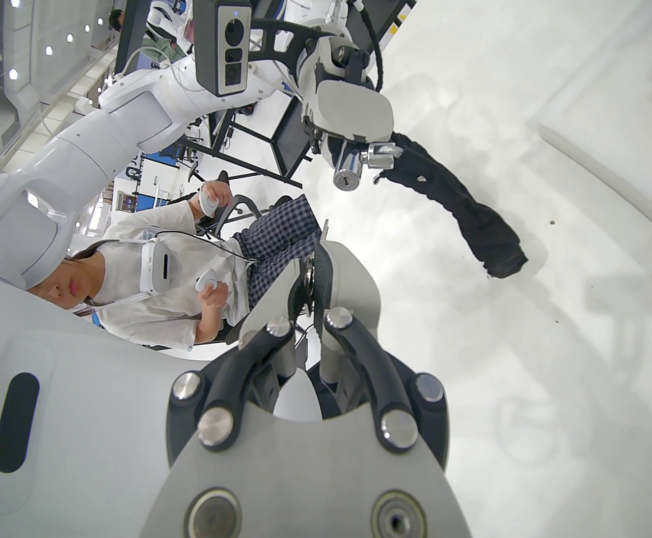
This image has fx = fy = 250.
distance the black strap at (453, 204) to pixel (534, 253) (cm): 16.5
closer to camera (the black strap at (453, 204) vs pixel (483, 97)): black strap at (453, 204)
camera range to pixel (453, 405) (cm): 30.6
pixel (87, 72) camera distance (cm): 419.9
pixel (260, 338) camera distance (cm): 7.9
